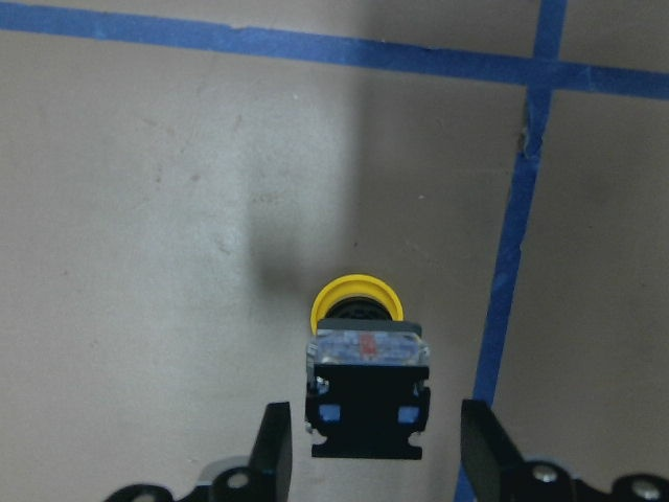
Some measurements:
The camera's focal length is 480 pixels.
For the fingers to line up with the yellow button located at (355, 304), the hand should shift 6 mm left.
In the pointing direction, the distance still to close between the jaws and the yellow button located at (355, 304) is 30 mm.
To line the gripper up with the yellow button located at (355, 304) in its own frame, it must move 34 mm up.
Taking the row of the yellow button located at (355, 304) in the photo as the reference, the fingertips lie below it.
